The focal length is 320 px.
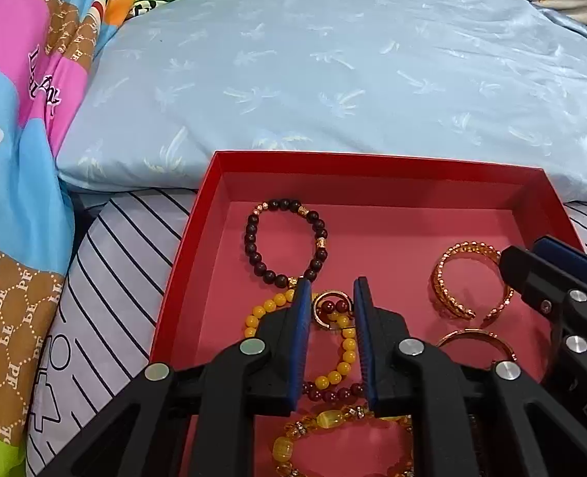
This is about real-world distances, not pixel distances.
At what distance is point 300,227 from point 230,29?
0.320 m

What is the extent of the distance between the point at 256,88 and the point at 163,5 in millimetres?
488

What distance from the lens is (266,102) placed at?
243 mm

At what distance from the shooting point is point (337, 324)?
0.175 meters

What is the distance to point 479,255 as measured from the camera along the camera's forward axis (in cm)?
19.3

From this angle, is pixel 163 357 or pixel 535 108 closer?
pixel 163 357

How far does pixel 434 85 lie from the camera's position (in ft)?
0.856

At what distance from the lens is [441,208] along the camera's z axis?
217mm

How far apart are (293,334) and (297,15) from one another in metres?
0.456

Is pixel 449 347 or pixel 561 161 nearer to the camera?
pixel 449 347

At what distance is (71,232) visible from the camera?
22.2 centimetres

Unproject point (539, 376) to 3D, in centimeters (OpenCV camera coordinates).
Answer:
(14.8, 9.3, 14.0)

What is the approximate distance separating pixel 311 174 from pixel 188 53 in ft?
0.817

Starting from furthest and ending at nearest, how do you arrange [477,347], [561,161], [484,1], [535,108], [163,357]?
[484,1]
[535,108]
[561,161]
[477,347]
[163,357]

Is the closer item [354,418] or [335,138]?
[354,418]

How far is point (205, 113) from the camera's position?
0.237 metres

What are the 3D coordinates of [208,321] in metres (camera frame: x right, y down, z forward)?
(-0.052, 0.050, 0.183)

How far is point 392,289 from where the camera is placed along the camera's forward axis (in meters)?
0.188

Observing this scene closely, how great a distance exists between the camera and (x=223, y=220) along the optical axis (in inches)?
8.59

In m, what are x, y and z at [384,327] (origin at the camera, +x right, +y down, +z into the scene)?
(0.026, 0.027, 0.089)

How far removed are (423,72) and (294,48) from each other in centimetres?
14.5

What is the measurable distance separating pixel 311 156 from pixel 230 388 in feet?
0.512

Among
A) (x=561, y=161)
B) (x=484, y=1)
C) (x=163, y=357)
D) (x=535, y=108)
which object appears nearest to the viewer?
(x=163, y=357)
